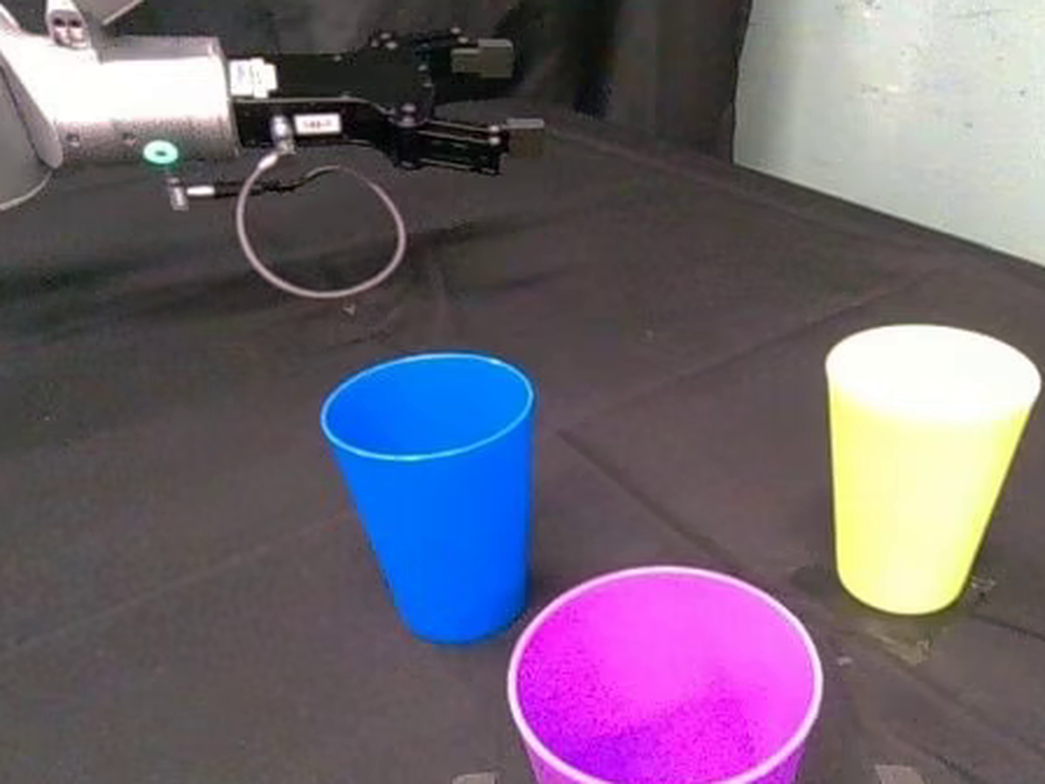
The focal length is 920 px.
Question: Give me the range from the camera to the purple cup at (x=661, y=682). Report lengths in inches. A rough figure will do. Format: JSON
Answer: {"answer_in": 9}

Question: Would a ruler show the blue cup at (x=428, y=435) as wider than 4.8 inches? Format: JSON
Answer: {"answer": false}

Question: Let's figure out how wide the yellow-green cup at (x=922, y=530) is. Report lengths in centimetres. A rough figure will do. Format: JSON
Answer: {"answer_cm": 5}

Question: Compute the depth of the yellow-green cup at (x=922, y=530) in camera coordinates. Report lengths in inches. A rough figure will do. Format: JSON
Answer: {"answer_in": 11}

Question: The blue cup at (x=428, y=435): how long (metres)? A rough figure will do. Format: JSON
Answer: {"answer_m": 0.09}

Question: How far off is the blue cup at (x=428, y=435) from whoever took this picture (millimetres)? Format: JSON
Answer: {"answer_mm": 314}

